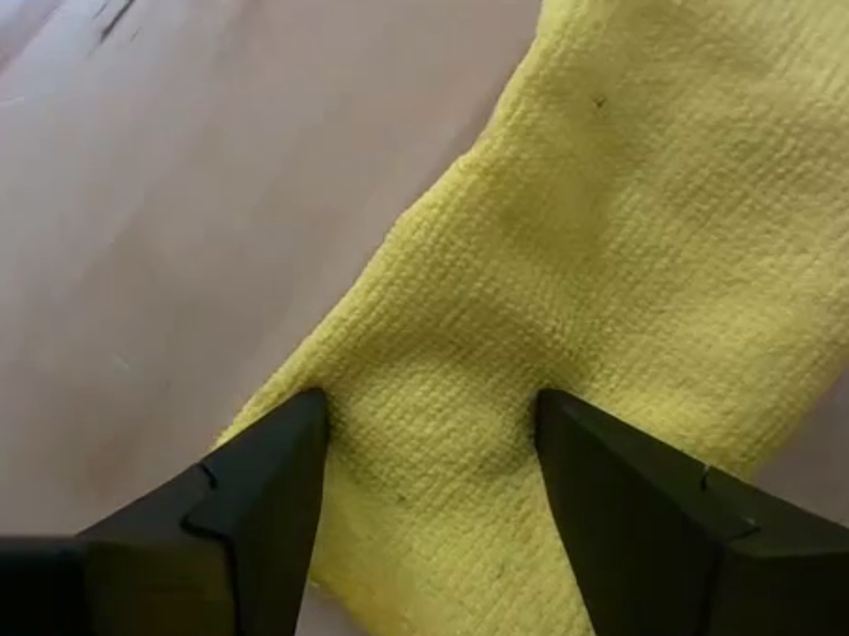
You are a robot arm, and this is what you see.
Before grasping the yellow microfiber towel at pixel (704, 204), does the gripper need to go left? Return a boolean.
False
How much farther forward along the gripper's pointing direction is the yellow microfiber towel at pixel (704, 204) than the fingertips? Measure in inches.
0.5 in ahead.
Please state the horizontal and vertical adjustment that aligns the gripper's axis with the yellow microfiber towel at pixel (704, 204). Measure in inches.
It's 1.9 in to the right and 1.5 in up in the gripper's frame.
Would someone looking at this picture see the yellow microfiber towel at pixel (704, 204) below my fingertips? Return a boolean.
False.
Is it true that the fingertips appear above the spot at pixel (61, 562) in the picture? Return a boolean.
True.
